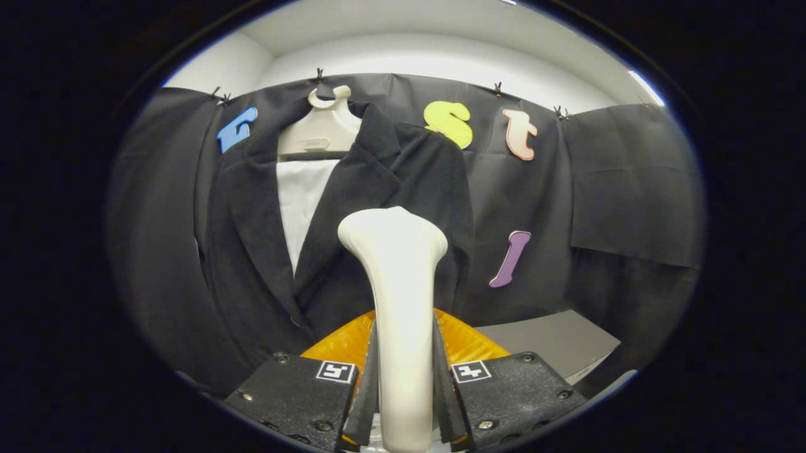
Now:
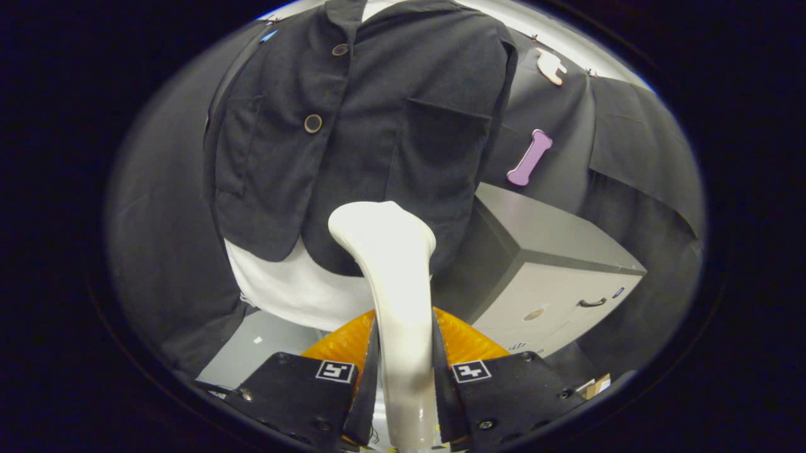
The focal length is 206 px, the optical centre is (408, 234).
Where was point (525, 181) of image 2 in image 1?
[508, 280]
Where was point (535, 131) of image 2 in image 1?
[512, 234]
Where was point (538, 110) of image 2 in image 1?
[511, 208]
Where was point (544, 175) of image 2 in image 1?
[526, 268]
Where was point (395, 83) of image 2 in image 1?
hidden
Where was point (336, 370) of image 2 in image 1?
on the gripper
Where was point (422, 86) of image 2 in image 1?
hidden
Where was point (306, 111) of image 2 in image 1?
hidden
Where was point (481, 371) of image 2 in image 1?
on the gripper
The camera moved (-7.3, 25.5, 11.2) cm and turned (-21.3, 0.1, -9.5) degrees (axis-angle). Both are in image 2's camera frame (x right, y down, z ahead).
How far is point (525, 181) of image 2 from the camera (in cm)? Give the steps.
Same point in image 1: (508, 280)
Lens distortion: too large to triangulate
Depth ≈ 75.3 cm
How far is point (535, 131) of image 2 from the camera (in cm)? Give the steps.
Same point in image 1: (512, 234)
Lens distortion: too large to triangulate
Depth ≈ 58.4 cm
